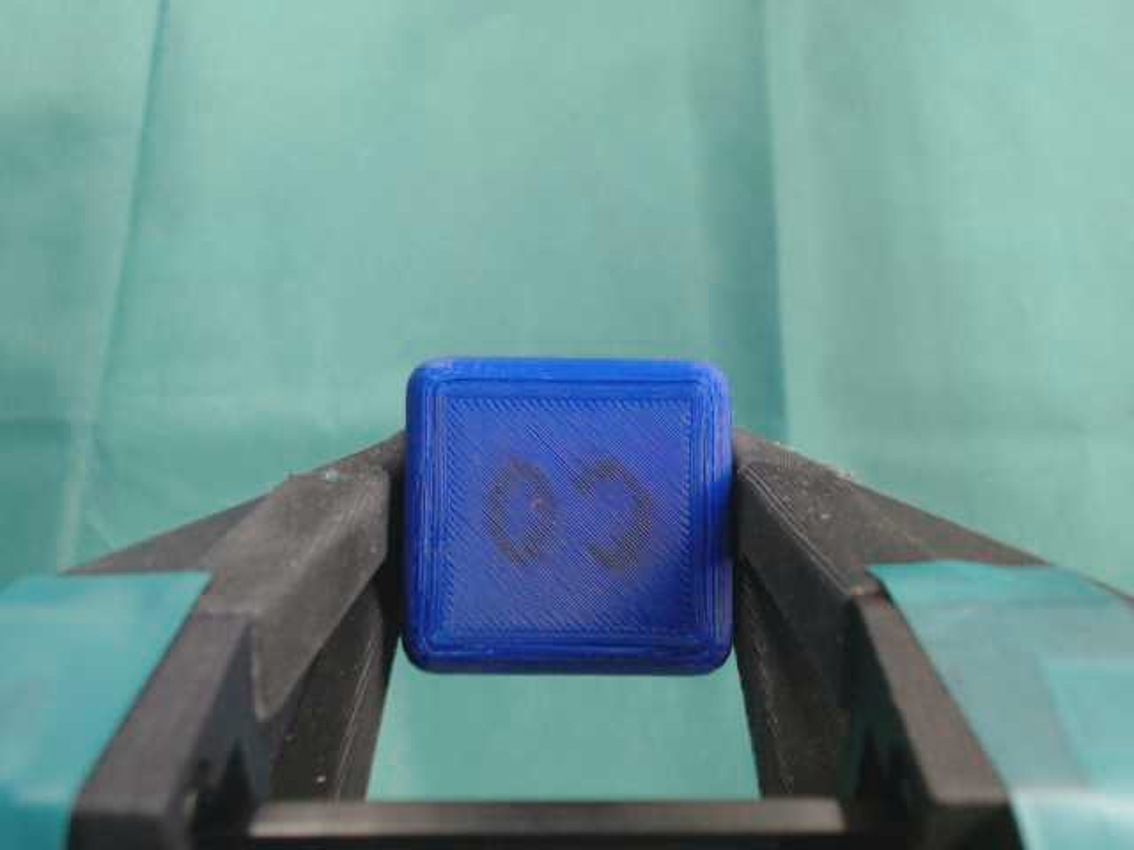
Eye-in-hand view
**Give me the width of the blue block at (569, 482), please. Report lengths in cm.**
4.1 centimetres

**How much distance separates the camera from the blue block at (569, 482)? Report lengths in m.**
0.144 metres

